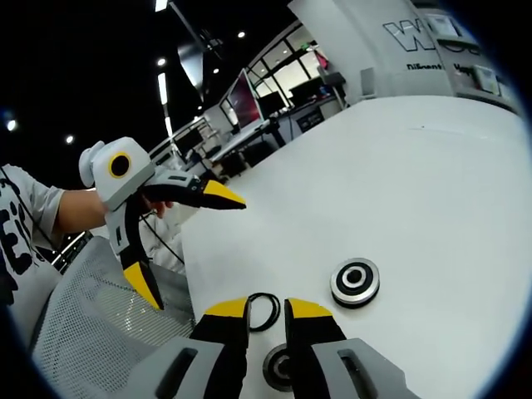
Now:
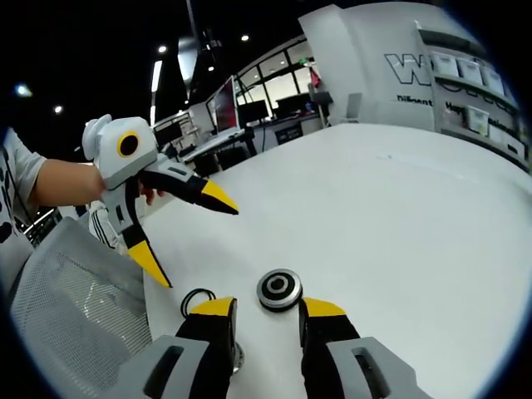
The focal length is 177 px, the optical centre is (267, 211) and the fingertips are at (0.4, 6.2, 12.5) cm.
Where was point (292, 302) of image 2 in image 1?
[370, 296]
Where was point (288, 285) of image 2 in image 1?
[366, 277]
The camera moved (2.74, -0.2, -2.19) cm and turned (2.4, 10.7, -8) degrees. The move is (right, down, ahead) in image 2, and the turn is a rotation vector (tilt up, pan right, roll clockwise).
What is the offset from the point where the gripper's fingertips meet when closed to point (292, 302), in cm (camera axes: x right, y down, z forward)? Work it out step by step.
Same point in image 1: (370, 296)
Lens distortion: too large to triangulate
Depth ≈ 14.0 cm
Right of the camera ≈ 2.2 cm
Down from the camera ≈ 8.0 cm
From the fingertips = (right, down, depth) - fingertips = (2.2, 8.0, 14.0) - (0.4, 6.2, 12.5) = (1.8, 1.8, 1.5) cm
Between the fingers? no
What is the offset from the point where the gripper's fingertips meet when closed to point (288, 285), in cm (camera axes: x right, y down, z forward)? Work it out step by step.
Same point in image 1: (366, 277)
Lens distortion: too large to triangulate
Depth ≈ 14.7 cm
Right of the camera ≈ 1.9 cm
Down from the camera ≈ 6.6 cm
From the fingertips = (right, down, depth) - fingertips = (1.9, 6.6, 14.7) - (0.4, 6.2, 12.5) = (1.5, 0.4, 2.2) cm
Between the fingers? no
